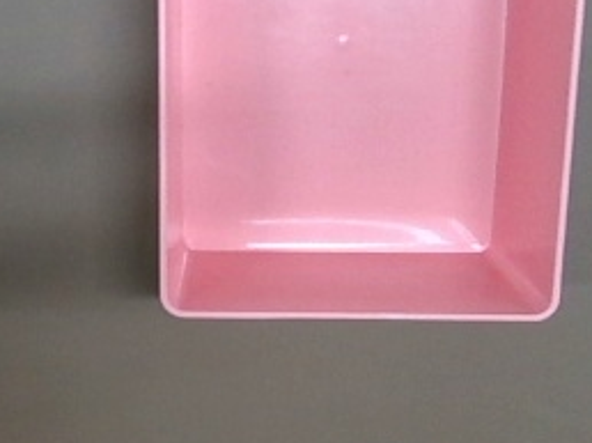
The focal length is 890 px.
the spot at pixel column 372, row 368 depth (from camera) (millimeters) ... 681
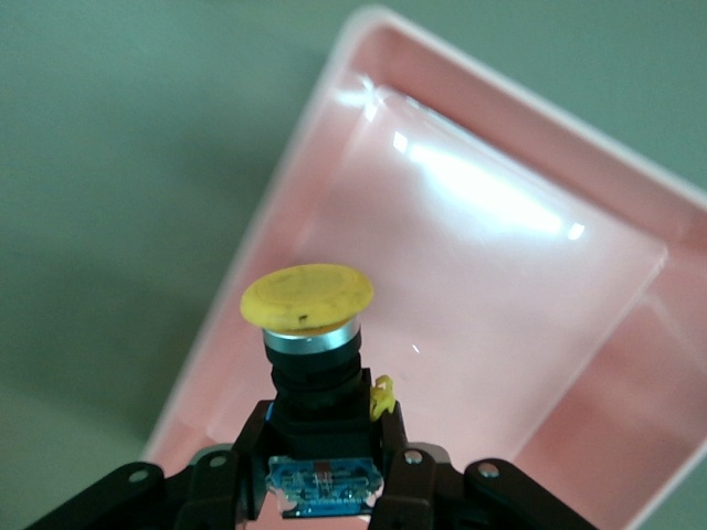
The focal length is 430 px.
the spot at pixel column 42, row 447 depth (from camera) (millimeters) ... 361
